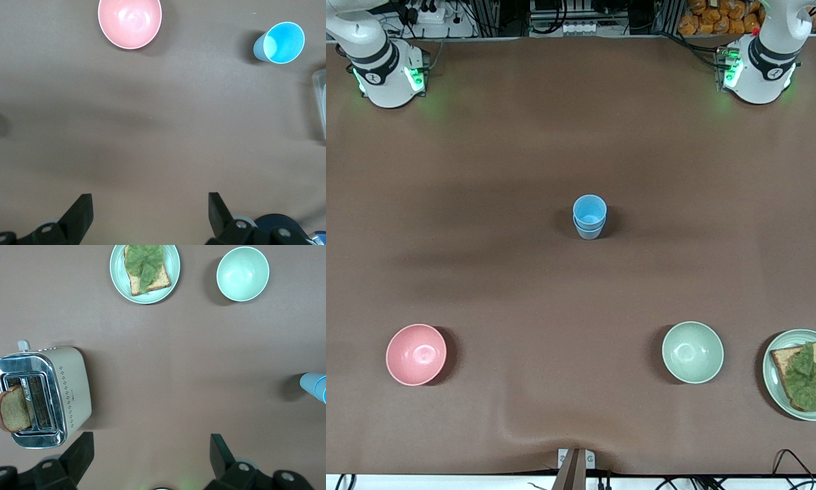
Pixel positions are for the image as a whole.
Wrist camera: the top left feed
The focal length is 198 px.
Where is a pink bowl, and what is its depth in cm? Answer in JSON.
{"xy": [130, 23], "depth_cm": 44.9}
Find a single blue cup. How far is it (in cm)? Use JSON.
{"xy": [280, 43], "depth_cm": 43.9}
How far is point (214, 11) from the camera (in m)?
0.442
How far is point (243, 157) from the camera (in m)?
0.525
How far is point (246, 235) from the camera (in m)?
0.095
